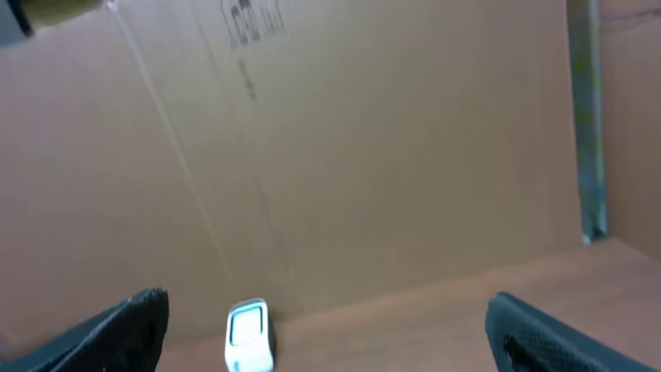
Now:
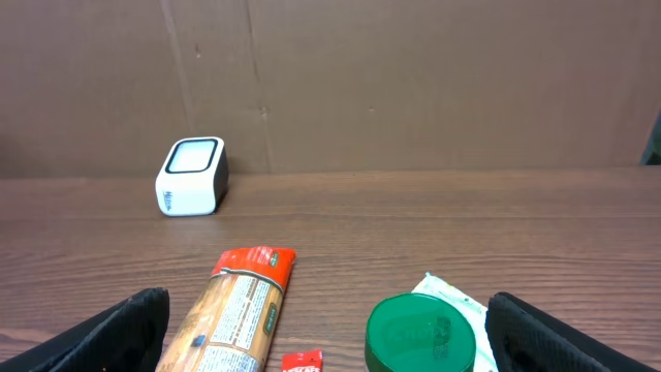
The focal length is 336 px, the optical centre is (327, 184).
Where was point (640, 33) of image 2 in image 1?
[542, 160]
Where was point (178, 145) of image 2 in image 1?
[232, 317]
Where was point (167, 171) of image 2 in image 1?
[231, 344]
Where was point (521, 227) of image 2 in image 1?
hidden
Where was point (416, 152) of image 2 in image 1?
[412, 272]
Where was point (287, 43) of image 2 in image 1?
[297, 221]
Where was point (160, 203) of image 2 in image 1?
[231, 370]
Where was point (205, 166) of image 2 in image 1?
[259, 333]
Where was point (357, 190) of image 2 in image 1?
[376, 318]
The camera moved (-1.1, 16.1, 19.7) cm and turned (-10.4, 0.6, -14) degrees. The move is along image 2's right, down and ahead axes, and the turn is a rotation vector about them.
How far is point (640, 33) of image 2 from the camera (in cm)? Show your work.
Match in image 1: (542, 160)
Lens distortion: small
Without the rotation = (542, 160) rotated by (10.4, -0.6, 14) degrees = (547, 152)
Parallax in y = 152 − 33 = 119 px
Pixels from centre = 152 − 184 = -32 px
Depth = (focal length × move down − pixels from centre × move ahead) / parallax = (336 × 16.1 − (-32) × 19.7) / 119 = (5409.6 − (-630.4)) / 119 = 6040 / 119 = 50.8 cm
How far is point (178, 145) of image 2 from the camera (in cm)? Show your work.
Match in image 1: (232, 317)
Lens distortion: small
Without the rotation = (232, 317) rotated by (10.4, -0.6, 14) degrees = (212, 226)
Parallax in y = 226 − 145 = 81 px
Pixels from centre = 226 − 184 = 42 px
Depth = (focal length × move down − pixels from centre × move ahead) / parallax = (336 × 16.1 − 42 × 19.7) / 81 = (5409.6 − 827.4) / 81 = 4582.2 / 81 = 56.6 cm
